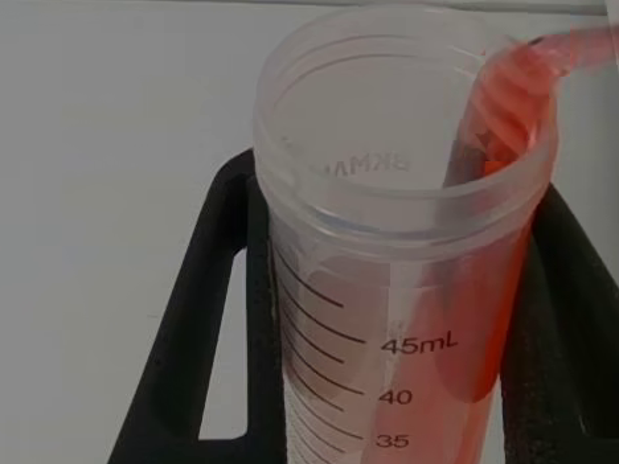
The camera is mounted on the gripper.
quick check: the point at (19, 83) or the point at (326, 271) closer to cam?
The point at (326, 271) is closer.
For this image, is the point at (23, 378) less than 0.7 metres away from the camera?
Yes.
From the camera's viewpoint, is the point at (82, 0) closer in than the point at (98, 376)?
No.
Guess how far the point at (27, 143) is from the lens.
0.389 metres.
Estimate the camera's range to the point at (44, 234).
Depth: 0.376 metres.
